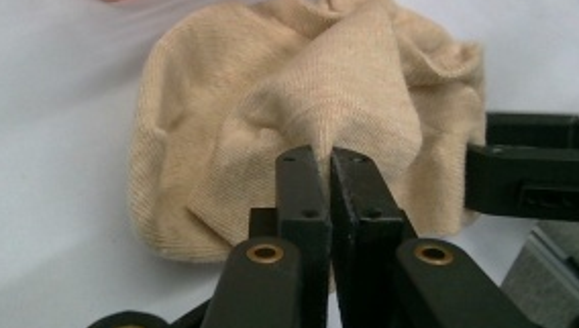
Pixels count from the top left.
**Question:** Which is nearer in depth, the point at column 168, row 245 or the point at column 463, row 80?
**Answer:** point at column 168, row 245

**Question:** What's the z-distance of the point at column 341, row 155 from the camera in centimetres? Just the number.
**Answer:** 9.7

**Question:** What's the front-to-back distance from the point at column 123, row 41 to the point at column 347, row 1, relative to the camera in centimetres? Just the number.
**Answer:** 4.2

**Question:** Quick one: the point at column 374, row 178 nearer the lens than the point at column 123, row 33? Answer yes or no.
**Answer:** yes

